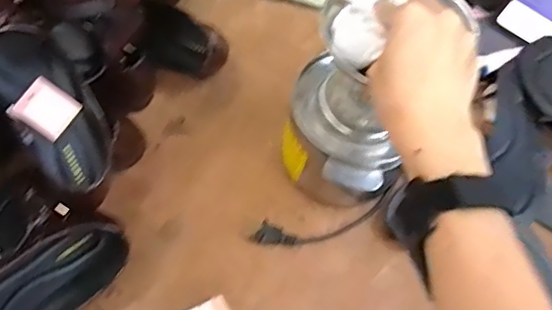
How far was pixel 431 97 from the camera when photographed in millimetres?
348

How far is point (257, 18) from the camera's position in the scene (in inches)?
29.16

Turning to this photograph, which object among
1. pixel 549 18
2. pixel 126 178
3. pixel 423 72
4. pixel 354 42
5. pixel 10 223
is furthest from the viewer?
pixel 549 18

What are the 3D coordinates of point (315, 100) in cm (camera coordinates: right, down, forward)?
(3.7, -5.3, 54.5)

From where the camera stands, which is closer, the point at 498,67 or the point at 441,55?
the point at 441,55

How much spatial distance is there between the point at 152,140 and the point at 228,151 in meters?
0.089

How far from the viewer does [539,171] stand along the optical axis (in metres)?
0.654

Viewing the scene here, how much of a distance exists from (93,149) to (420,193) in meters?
0.318

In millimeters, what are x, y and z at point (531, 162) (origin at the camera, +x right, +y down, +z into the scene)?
(296, 10, 661)

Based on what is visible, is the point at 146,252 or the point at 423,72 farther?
the point at 146,252

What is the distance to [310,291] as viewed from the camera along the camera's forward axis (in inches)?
21.61

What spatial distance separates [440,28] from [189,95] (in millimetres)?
359

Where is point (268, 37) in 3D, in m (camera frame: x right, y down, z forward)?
(-0.013, -0.154, 0.722)

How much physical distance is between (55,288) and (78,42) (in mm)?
263

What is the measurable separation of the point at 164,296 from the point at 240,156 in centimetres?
18.1

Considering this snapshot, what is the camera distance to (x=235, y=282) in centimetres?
54.7

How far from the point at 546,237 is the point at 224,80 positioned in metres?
0.419

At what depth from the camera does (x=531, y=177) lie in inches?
25.59

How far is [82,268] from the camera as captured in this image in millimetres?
520

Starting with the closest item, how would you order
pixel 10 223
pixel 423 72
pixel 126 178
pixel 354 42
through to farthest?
pixel 423 72 → pixel 354 42 → pixel 10 223 → pixel 126 178

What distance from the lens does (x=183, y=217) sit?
22.62 inches

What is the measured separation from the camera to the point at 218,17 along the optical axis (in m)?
0.728

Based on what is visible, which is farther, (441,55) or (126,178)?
(126,178)
